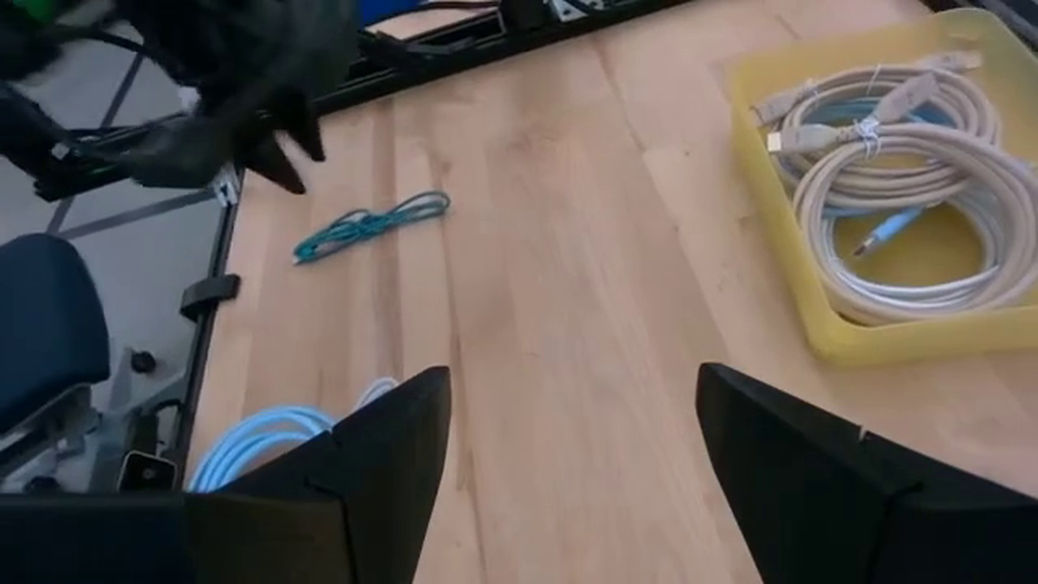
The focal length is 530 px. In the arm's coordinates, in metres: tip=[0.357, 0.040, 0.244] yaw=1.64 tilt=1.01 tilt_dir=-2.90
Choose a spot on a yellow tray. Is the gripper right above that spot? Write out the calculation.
Yellow tray: at (931, 253)
Going straight down, the gripper lands at: (652, 572)
Offset right in the picture ≈ 0.221 m
Offset up in the picture ≈ 0.190 m
Picture right, in the arm's axes = (cos(yaw), sin(yaw)) = (cos(1.64), sin(1.64)) = (-0.069, 0.998)
Picture up, in the arm's axes = (-sin(yaw), cos(yaw)) = (-0.998, -0.069)
Move = offset right × picture right + offset up × picture up = 0.221 × (-0.069, 0.998) + 0.190 × (-0.998, -0.069) = (-0.205, 0.207) m
Target = tip + move = (0.357, 0.040) + (-0.205, 0.207) = (0.152, 0.247) m
Distance to move = √((-0.205)² + 0.207²) = 0.291 m
Lined up (within 0.02 m)? 0.291 ≥ 0.02, so no
